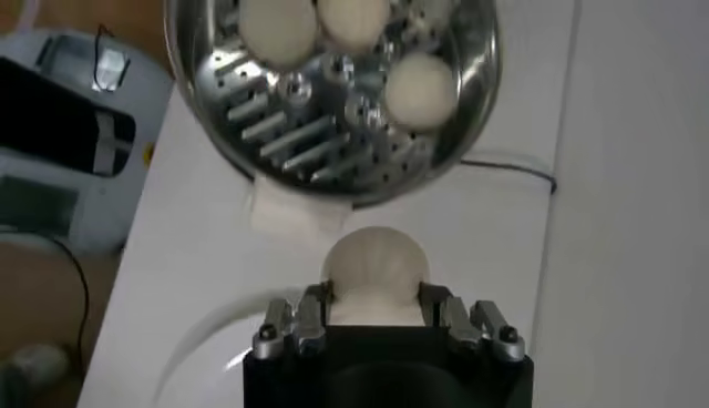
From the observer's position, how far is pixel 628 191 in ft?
1.82

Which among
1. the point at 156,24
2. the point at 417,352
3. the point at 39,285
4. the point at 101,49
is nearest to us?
the point at 417,352

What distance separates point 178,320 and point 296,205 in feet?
0.87

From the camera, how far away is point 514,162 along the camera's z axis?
59.0cm

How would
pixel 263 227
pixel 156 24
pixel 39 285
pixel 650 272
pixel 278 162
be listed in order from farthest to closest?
pixel 156 24 → pixel 39 285 → pixel 650 272 → pixel 278 162 → pixel 263 227

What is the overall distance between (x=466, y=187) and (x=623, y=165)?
0.787ft

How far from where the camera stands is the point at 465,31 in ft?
1.27

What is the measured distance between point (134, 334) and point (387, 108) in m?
0.41

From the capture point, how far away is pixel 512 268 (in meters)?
0.57

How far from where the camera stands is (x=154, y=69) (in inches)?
39.29

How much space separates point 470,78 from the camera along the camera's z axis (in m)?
0.38

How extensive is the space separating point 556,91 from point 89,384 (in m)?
0.80

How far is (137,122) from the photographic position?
0.94 m

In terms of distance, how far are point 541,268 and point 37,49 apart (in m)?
1.25

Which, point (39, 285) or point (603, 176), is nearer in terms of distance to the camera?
point (603, 176)

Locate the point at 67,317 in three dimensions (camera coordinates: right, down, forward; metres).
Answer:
(-0.866, 0.324, 1.080)

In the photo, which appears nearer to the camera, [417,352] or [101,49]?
[417,352]

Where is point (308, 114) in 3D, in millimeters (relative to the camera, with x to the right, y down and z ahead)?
(-51, -96, 376)

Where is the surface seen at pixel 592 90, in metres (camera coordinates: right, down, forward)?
(0.377, -0.190, 0.588)

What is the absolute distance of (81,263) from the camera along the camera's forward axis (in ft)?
3.59

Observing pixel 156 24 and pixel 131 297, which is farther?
pixel 156 24

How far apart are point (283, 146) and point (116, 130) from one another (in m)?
0.77

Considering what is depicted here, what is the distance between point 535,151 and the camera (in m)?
0.60
